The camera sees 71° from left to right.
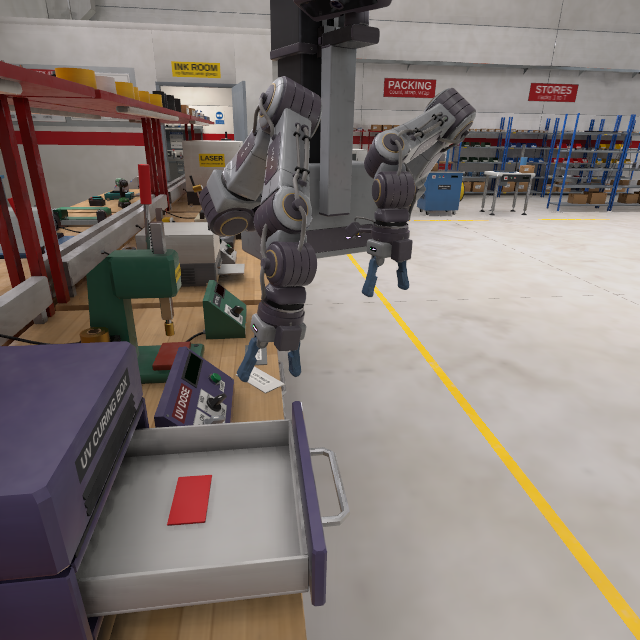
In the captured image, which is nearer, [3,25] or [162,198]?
[162,198]

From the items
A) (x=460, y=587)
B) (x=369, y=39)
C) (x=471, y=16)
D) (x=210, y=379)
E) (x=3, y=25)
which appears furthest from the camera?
(x=471, y=16)

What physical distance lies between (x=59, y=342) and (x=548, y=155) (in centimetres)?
1307.4

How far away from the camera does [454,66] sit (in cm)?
1090.1

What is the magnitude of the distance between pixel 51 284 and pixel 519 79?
502.40 inches

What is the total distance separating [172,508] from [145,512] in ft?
0.12

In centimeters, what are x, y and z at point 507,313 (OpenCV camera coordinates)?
(168.9, -5.9, 403.5)

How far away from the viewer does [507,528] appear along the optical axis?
1.81 metres

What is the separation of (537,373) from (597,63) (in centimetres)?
1211.6

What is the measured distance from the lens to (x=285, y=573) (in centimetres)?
49.9

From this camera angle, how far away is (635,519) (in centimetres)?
186.7

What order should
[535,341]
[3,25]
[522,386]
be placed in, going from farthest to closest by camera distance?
[3,25] > [535,341] > [522,386]

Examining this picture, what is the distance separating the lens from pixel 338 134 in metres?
0.90

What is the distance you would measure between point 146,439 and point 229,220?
0.43 m

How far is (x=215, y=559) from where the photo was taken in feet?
1.80

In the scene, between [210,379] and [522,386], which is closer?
[210,379]

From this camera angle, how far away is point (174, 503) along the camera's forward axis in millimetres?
625

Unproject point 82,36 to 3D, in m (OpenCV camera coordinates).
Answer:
(-3.333, -3.978, 6.284)

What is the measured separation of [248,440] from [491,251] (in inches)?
241.80

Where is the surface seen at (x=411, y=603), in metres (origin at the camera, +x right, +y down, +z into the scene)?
(0.310, 0.960, 1.516)

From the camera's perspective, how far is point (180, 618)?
55.9 centimetres

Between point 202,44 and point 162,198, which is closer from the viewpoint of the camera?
point 162,198

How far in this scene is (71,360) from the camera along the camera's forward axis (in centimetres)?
61.3
